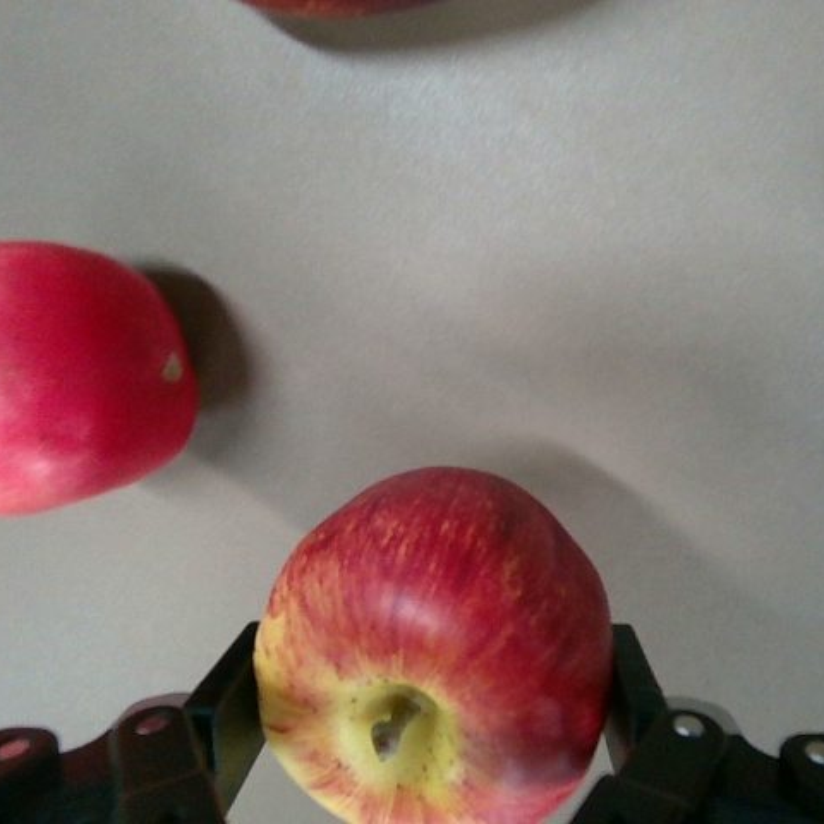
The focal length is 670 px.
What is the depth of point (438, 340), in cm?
19.8
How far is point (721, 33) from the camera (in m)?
0.162
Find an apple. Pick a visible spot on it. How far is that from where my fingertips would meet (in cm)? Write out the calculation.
Where the fingertips would meet: at (439, 670), depth ≈ 16.4 cm
Apple: at (435, 636), depth ≈ 11.4 cm
Forward = object depth - fingertip depth = 11.4 - 16.4 = -5.0 cm
Right of the fingertips ≈ 0.3 cm
Down from the fingertips ≈ -2.5 cm
Distance = sqrt(forward^2 + right^2 + down^2) = sqrt((-5.0)^2 + 0.3^2 + (-2.5)^2) = 5.6 cm
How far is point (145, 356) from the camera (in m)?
0.171
